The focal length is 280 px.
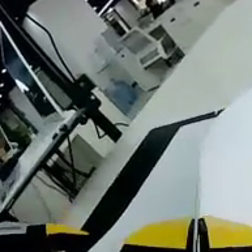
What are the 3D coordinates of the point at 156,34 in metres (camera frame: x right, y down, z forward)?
(0.341, -1.106, 3.215)

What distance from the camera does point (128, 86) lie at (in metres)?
4.074

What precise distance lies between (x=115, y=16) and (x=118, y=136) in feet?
16.533

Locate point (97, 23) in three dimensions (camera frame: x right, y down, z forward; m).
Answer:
(-0.564, -1.789, 4.644)

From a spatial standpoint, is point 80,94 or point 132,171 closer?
point 132,171

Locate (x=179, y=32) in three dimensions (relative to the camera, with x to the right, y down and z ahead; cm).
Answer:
(54.0, -98.6, 274.0)

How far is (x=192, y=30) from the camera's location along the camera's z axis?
2614 mm

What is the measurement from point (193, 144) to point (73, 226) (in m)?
0.277

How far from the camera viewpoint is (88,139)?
2.076m

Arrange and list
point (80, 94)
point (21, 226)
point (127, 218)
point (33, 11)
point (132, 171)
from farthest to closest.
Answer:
point (33, 11)
point (80, 94)
point (132, 171)
point (127, 218)
point (21, 226)

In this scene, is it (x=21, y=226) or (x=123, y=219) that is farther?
(x=123, y=219)

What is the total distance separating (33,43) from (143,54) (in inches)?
110.33

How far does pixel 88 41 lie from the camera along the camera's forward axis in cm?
450.9

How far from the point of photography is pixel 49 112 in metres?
0.667

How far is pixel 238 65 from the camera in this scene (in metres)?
0.469

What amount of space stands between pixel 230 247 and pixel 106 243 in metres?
0.303

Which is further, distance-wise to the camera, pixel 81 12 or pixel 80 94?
pixel 81 12

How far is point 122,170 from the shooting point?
1.697 ft

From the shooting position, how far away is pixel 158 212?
12.55 inches

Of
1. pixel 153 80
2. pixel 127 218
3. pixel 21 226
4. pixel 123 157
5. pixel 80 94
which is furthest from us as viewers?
pixel 153 80

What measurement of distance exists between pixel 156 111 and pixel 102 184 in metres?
0.208

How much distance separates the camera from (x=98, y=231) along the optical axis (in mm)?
401

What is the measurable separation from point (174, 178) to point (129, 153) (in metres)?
0.208
